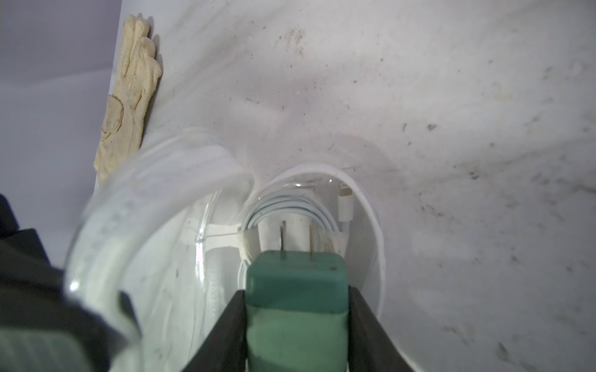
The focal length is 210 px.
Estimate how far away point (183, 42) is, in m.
0.221
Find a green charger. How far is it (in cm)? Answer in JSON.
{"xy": [296, 283], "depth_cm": 7.9}
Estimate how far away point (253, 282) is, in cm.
8.1
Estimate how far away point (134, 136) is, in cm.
27.6
